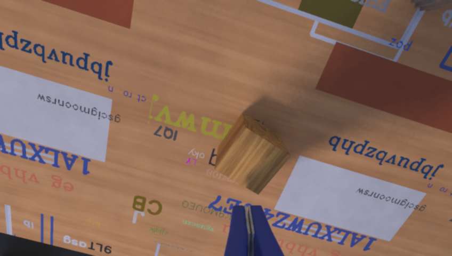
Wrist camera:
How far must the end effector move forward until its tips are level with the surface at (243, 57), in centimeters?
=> Approximately 4.9 centimeters
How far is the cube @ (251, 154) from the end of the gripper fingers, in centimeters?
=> Approximately 3.6 centimeters
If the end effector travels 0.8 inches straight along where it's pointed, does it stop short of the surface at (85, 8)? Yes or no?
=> Yes
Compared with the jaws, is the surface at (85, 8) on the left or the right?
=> Left
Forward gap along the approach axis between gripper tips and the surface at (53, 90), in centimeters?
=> Approximately 5.4 centimeters
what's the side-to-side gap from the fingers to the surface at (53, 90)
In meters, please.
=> 0.130 meters left
